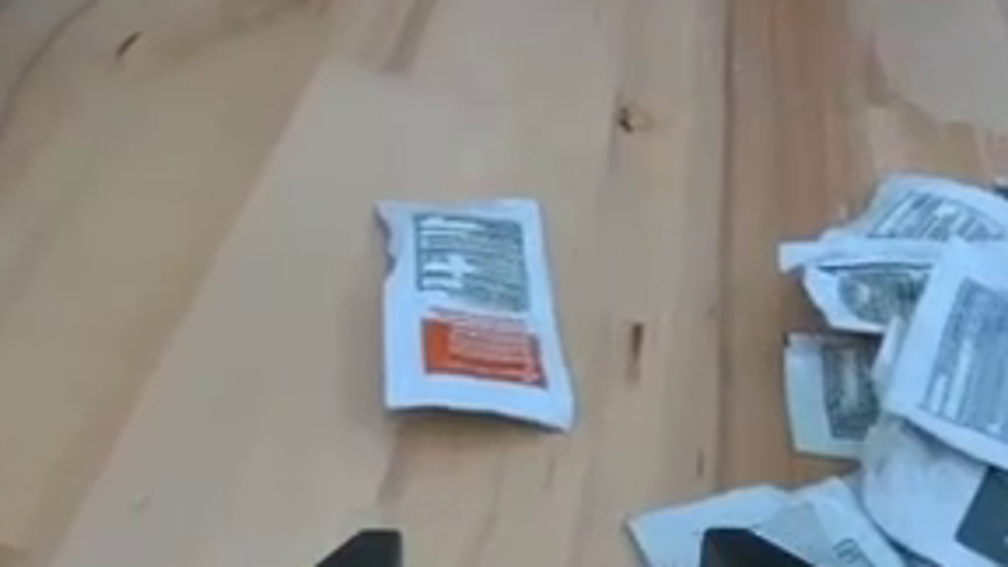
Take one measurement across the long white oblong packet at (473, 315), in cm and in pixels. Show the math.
Real span ≈ 3.2 cm
Opposite edges: (387, 319), (555, 313)
Span in the image = √((555 - 387)² + (319 - 313)²) = 168 px
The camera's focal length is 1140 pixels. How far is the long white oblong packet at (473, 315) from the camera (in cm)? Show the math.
Depth = focal length × real span / span in the image = 1140 × 3.2 / 168 = 21.7 cm
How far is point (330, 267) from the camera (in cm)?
21.9
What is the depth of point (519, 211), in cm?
23.3
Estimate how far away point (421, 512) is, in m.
0.180
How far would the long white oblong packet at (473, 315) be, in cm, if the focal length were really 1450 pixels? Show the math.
Depth = focal length × real span / span in the image = 1450 × 3.2 / 168 = 27.6 cm
